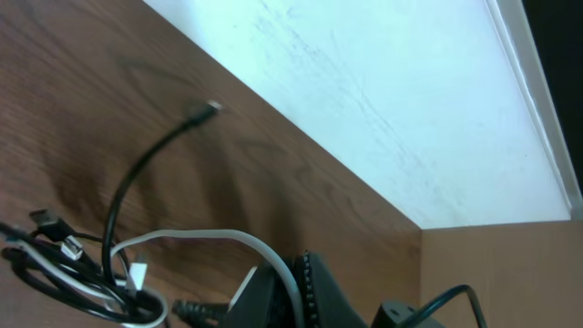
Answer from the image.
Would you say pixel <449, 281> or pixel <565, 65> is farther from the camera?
pixel <449, 281>
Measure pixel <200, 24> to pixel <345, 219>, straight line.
roughly 46.9 centimeters
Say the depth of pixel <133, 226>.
roughly 34.8 centimeters
